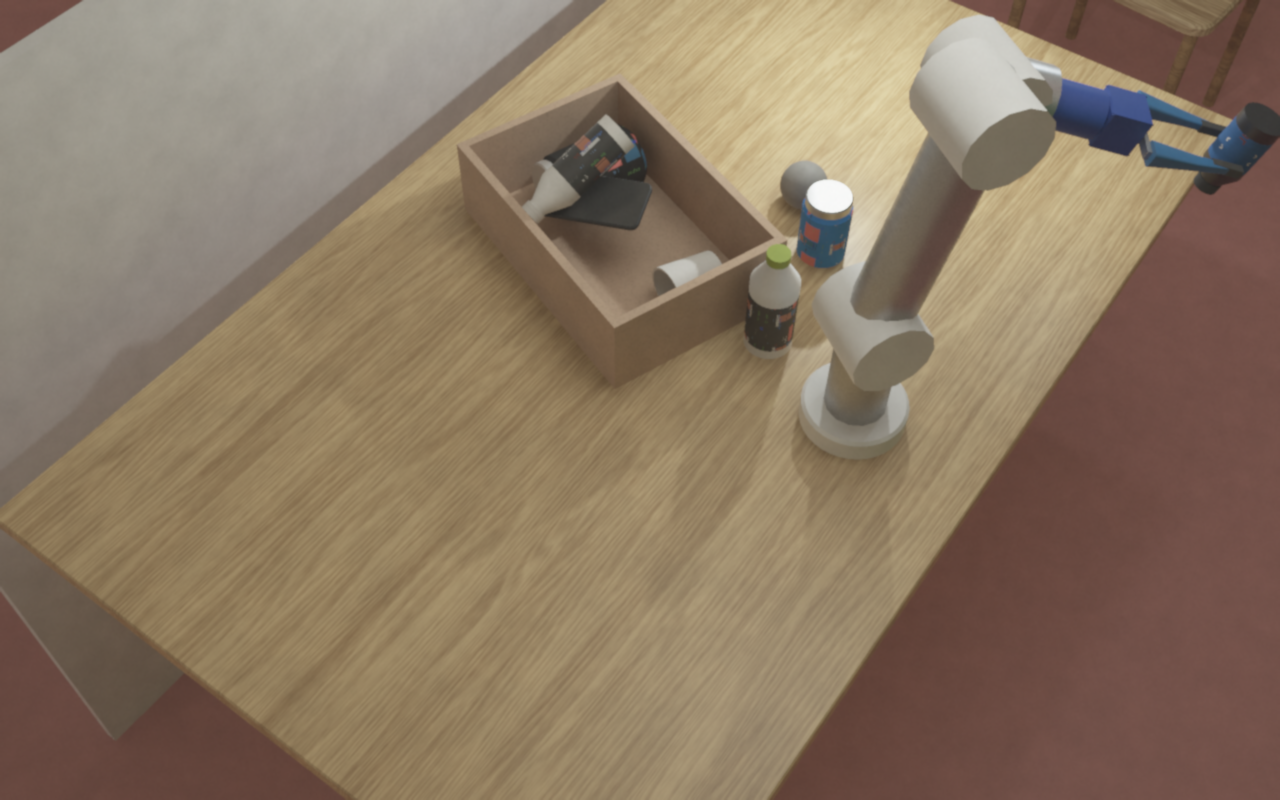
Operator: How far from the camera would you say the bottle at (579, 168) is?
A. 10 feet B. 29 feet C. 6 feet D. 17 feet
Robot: C.
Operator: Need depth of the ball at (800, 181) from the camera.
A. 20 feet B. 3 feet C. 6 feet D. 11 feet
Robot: C.
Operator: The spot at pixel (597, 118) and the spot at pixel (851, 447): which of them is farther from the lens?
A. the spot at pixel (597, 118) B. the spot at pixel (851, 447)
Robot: A.
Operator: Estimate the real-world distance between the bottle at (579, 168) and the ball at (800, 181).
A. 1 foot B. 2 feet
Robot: A.
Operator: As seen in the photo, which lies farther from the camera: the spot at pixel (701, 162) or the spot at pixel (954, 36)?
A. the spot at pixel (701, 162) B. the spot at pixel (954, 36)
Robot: A.
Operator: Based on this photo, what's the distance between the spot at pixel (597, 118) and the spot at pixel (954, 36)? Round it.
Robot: 2 feet
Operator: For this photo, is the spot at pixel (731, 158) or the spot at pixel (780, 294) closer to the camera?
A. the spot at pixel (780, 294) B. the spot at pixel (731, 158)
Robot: A.
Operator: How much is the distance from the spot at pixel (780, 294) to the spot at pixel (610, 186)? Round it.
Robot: 1 foot
